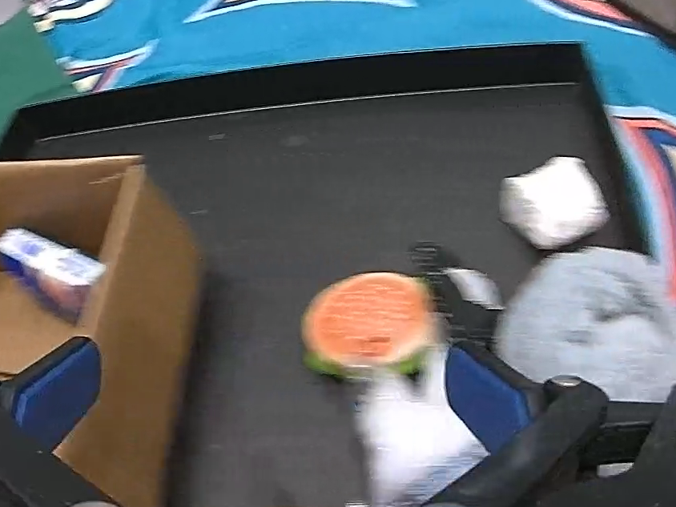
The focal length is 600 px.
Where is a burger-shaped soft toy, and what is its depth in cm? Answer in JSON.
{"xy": [367, 319], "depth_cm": 26.4}
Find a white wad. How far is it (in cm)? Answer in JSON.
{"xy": [555, 198], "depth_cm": 28.0}
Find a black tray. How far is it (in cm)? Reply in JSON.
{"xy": [319, 170], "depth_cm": 36.2}
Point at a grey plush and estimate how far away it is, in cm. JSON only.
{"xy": [591, 323], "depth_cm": 20.3}
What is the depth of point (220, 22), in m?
0.49
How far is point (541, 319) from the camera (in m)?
0.22
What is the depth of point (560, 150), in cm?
32.8
